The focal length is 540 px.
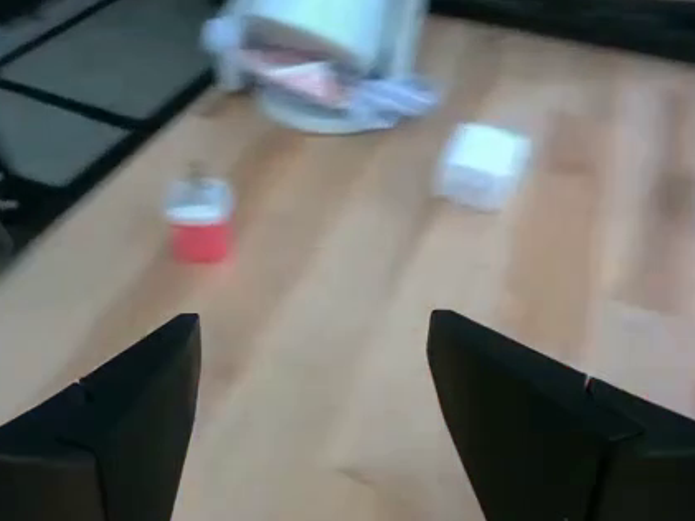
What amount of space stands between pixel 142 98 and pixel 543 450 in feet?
6.72

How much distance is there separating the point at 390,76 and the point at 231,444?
24.4 cm

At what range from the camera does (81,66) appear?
2003 mm

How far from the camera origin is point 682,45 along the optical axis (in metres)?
0.45

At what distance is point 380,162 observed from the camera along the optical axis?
0.35m

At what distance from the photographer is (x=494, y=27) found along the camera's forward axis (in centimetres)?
49.3

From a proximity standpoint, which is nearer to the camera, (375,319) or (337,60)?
(375,319)

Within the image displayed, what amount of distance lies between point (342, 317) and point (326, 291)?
17 mm

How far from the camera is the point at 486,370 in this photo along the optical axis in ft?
0.28

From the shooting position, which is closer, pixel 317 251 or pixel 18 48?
pixel 317 251

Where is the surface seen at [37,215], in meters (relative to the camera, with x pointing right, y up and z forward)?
(-0.178, 0.026, 0.288)

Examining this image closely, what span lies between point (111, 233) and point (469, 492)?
21.8 cm

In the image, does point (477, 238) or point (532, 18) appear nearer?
point (477, 238)

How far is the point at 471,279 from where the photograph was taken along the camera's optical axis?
287 millimetres

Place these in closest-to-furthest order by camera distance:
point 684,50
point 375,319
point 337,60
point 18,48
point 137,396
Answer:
point 137,396 < point 375,319 < point 337,60 < point 684,50 < point 18,48

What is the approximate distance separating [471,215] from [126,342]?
0.659 feet

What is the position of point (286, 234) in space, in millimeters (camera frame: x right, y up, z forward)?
(-35, 14, 298)

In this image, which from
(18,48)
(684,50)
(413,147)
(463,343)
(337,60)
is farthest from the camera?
(18,48)

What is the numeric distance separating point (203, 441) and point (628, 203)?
27.5 cm

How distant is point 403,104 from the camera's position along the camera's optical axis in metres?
0.35

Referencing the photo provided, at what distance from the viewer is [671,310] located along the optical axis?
0.934 ft

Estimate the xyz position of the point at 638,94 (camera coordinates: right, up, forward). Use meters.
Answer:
(0.213, 0.124, 0.426)

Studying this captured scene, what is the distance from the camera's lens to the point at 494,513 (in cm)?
8.7
